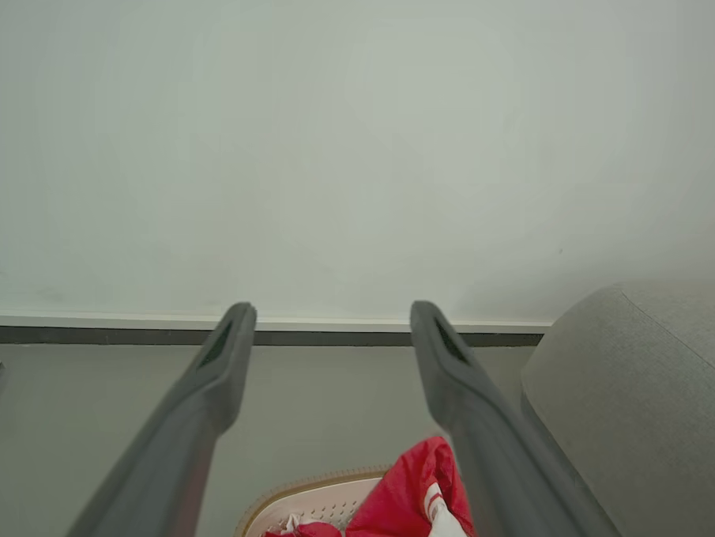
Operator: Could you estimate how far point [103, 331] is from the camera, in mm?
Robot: 650 mm.
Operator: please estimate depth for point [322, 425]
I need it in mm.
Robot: 637 mm.
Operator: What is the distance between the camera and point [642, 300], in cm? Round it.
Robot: 53 cm.
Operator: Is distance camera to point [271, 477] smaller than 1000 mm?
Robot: Yes.
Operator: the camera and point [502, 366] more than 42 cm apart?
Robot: Yes.
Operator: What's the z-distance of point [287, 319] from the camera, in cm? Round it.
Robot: 74 cm.
